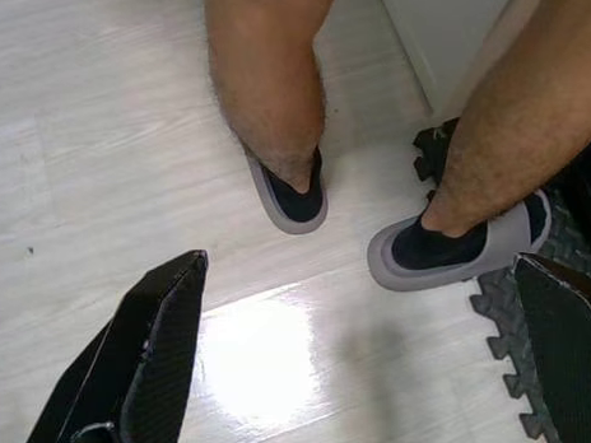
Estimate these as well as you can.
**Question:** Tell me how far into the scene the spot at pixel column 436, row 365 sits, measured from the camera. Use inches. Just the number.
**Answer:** 27.9

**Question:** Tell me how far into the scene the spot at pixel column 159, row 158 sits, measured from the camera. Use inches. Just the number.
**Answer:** 29.8

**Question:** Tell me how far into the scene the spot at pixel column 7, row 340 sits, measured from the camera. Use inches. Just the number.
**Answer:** 27.4

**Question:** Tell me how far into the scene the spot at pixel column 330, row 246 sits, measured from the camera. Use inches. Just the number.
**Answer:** 29.4

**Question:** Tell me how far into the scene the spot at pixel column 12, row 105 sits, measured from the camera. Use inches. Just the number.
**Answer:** 31.1

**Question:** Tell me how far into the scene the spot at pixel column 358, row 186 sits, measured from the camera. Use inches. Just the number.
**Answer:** 30.2

